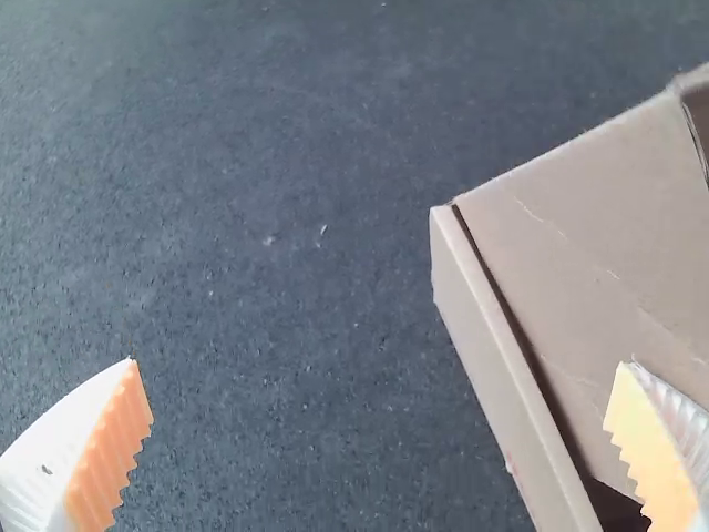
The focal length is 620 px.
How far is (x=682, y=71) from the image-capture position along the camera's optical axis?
299 millimetres

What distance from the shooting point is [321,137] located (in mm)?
296

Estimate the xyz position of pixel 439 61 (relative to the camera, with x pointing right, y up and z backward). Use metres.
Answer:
(0.031, 0.115, -0.309)

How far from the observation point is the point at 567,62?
0.999 feet

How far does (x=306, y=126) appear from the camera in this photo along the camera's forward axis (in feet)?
0.983

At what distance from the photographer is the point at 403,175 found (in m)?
0.285

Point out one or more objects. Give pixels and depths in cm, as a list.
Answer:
- box (576, 287): 15.0 cm

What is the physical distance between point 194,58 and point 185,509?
249 mm

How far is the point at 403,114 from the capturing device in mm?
298

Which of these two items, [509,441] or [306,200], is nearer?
[509,441]

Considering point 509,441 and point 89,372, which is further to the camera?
point 89,372

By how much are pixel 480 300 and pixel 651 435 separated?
0.250 ft

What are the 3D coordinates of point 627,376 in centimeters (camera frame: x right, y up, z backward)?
(5.2, -2.1, -11.9)

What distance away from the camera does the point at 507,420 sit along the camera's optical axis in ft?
0.647

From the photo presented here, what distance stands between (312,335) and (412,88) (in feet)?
0.451

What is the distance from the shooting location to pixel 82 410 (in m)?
0.103

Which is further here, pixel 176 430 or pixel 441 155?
pixel 441 155

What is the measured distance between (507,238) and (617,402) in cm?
6.0
